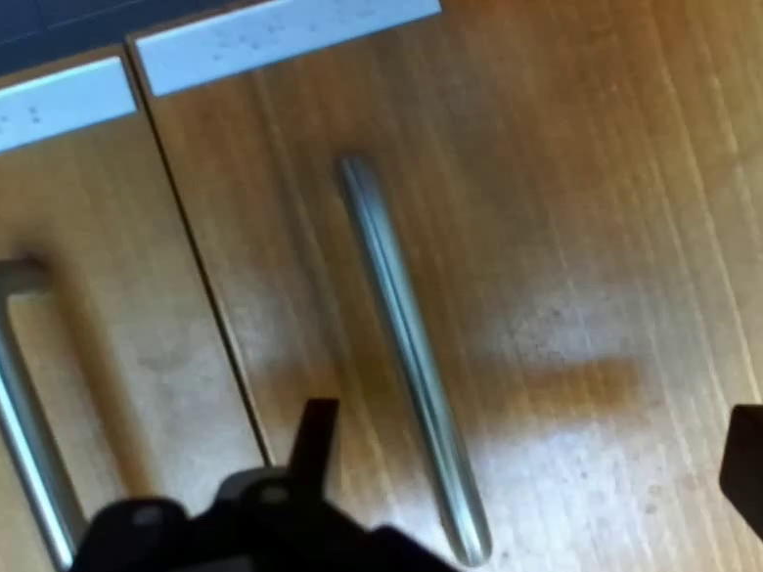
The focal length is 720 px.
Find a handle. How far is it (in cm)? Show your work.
Pixel: (462, 509)
Endpoints: (349, 155), (478, 564)
Apparent span = √((478 − 349)² + (564 − 155)²) = 429 px
True span ≈ 9.8 cm
Depth = focal length × true span / apparent span = 720 × 9.8 / 429 = 16.4 cm
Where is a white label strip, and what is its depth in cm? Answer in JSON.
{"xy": [57, 104], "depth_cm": 18.8}
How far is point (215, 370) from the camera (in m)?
0.194
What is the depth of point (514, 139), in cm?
18.5
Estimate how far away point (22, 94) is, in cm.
18.8
